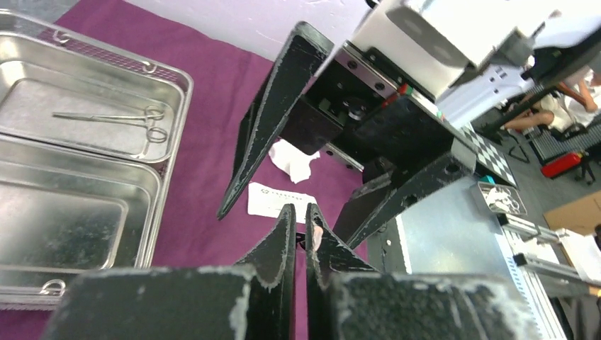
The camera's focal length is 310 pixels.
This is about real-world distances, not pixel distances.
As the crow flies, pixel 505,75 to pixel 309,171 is 343 millimeters.
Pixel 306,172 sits 574 millimeters from the camera.
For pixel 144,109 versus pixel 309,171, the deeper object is pixel 309,171.
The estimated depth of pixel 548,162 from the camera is 3537 millimeters.
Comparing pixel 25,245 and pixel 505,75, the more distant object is pixel 505,75.
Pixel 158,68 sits 466 millimeters from the camera.
